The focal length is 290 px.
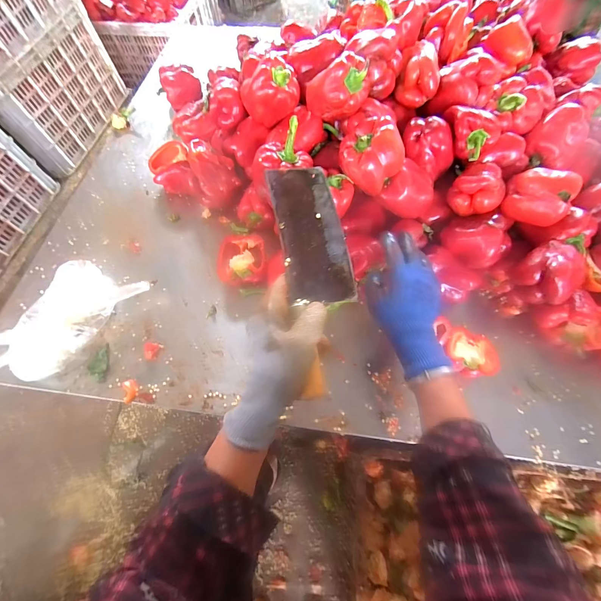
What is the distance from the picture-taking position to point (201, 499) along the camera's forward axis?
0.841ft

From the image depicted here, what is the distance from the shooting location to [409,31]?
466 millimetres

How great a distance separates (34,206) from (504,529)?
4.132 feet

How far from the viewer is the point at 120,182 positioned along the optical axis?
63.8cm

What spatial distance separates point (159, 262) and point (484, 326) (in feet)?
2.006

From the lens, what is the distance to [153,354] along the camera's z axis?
0.472 m

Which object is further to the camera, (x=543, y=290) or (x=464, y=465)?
(x=543, y=290)

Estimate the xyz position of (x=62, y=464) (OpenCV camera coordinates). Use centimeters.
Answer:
(-62.3, 43.1, 75.2)

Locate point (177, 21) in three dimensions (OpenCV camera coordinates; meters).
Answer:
(-0.497, -1.127, 1.161)

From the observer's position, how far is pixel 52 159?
35.76 inches

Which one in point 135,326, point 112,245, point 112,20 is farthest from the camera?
point 112,20

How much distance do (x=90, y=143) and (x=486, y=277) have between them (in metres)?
1.278

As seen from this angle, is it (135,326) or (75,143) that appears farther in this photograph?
(75,143)

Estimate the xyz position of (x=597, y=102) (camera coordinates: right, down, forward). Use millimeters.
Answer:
(520, -347, 502)

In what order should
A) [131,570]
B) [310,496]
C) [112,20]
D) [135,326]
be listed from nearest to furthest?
[131,570], [135,326], [310,496], [112,20]

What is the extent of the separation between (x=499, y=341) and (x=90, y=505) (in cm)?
98.8

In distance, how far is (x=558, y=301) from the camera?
0.425m

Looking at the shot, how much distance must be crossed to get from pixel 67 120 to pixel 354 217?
1.032 metres

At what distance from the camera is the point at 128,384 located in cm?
45.5

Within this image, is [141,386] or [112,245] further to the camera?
[112,245]

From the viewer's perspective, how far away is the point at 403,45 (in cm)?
45.7

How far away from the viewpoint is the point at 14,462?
2.475 ft

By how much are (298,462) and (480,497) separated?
0.577 metres
